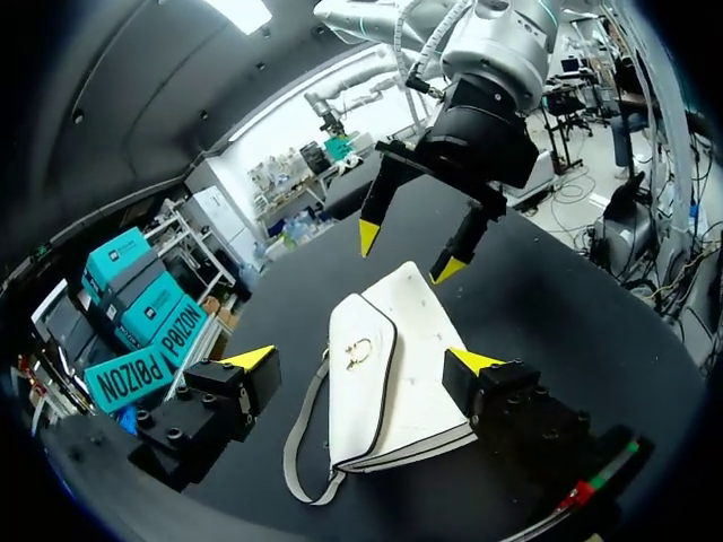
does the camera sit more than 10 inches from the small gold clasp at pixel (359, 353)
No.
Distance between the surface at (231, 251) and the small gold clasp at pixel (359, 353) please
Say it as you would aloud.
One hundred sixty-five inches.
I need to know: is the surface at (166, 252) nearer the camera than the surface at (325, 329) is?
No.
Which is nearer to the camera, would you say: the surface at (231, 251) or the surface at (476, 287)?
The surface at (476, 287).
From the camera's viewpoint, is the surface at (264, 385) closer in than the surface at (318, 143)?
Yes.
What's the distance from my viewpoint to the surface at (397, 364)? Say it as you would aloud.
Seven inches.
